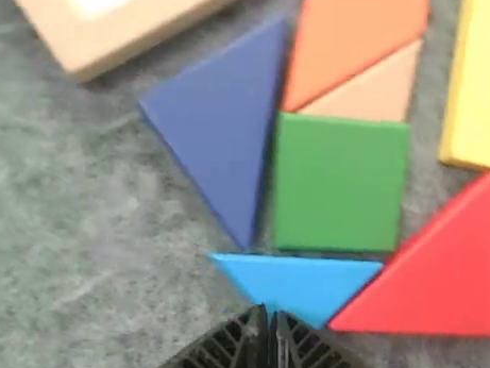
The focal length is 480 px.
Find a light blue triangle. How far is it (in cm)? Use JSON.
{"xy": [308, 287], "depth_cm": 13.0}
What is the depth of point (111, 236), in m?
0.127
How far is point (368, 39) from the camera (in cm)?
13.6
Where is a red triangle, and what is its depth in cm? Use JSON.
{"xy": [480, 273], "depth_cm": 13.8}
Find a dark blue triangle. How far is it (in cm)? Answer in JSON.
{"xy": [212, 112], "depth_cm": 12.7}
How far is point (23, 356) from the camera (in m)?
0.122
